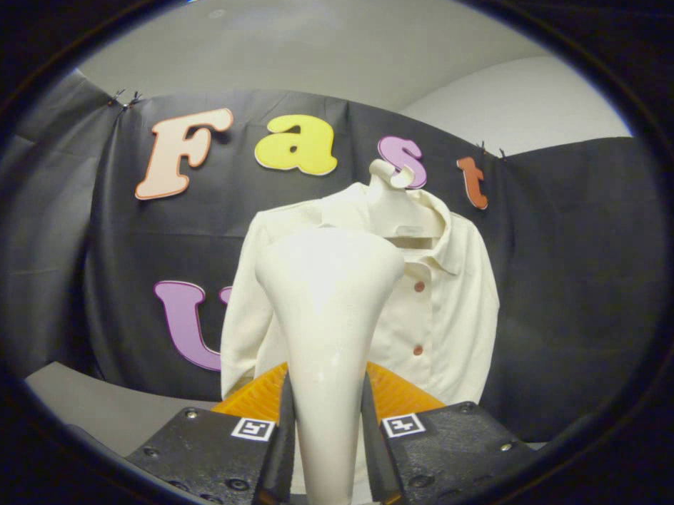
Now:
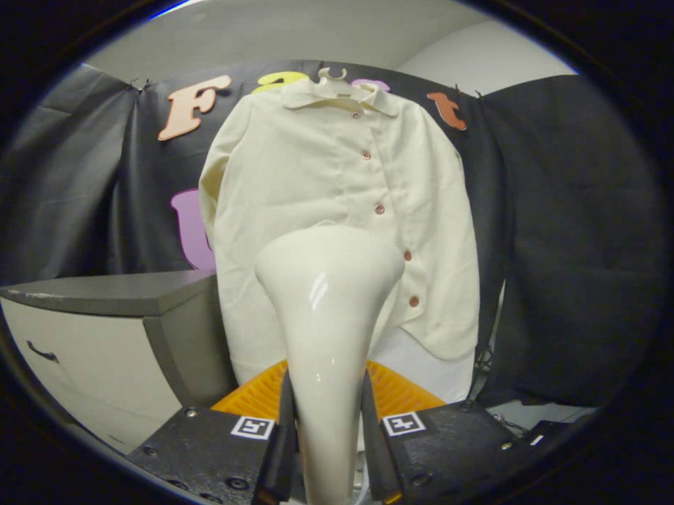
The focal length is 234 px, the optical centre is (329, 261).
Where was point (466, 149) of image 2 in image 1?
[483, 231]
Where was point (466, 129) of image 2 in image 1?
[487, 207]
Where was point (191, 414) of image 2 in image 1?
on the gripper
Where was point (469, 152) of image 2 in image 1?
[485, 235]
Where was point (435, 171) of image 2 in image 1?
[477, 341]
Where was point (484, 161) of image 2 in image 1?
[497, 243]
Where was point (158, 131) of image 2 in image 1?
[136, 182]
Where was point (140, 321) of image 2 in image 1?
out of view
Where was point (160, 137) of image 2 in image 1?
[137, 193]
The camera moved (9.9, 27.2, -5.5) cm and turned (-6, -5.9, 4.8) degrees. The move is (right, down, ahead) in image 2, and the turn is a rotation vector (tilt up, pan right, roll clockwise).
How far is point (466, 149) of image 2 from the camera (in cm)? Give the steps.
In image 1: (483, 231)
Lens distortion: too large to triangulate
Depth by eye ≈ 74.3 cm
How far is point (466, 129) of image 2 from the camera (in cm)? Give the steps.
In image 1: (487, 207)
Lens distortion: too large to triangulate
Depth by eye ≈ 74.6 cm
